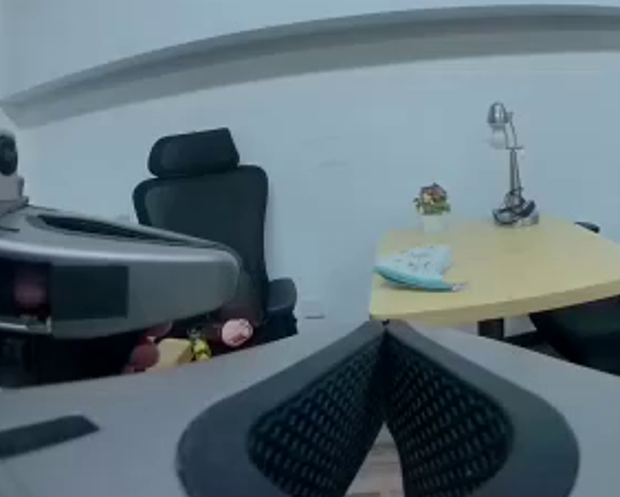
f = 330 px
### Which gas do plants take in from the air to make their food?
Plants take in carbon dioxide.

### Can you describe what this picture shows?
A robot's gripper faces a pale wall, with a black office chair holding some colourful items on the left and a light yellow table with a lamp, a small potted plant and a blue and white item on the right.

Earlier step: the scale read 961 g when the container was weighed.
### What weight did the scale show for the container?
The scale showed 961 g.

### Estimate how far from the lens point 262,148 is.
1.32 m

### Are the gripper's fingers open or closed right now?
The gripper looks closed, with its two finger tips meeting.

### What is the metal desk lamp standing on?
The yellow table.

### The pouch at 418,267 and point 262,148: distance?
0.88 m

